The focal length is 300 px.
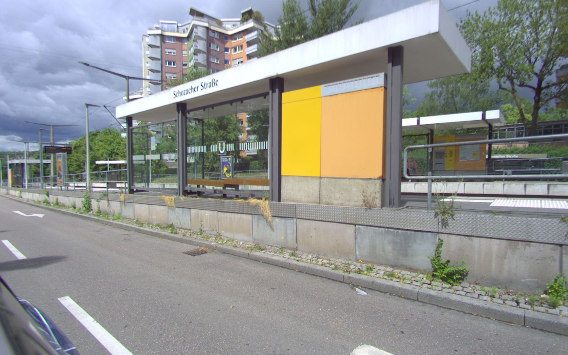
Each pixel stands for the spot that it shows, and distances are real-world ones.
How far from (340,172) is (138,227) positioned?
6789 millimetres

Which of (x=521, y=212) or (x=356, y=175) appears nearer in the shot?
(x=521, y=212)

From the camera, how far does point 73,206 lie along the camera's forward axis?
1493cm

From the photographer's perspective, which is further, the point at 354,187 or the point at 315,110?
the point at 315,110

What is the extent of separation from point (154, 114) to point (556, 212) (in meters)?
10.1

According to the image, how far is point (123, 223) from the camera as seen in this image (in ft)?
31.5

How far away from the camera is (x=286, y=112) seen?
5.56m

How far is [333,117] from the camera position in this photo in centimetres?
493

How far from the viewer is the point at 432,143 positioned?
4001 millimetres

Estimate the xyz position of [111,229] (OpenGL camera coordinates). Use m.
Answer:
(-5.39, -1.64, -9.44)

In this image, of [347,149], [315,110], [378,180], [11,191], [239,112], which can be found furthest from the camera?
[11,191]

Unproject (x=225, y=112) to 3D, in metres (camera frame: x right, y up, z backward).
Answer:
(-1.76, 2.02, -9.58)

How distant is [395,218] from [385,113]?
1.48m

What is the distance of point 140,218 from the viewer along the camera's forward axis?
32.2 ft

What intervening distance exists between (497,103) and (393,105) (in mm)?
34592

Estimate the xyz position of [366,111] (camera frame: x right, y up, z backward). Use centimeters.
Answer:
(134, 98, -454)

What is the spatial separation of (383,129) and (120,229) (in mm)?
8481

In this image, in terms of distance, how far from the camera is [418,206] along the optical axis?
178 inches

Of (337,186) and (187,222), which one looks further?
(187,222)

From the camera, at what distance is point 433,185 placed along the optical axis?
13.2 feet

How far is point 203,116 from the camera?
10342mm

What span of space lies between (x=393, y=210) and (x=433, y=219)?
0.54 metres

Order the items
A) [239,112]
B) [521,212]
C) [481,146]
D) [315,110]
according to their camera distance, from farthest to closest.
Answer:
[481,146] → [239,112] → [315,110] → [521,212]
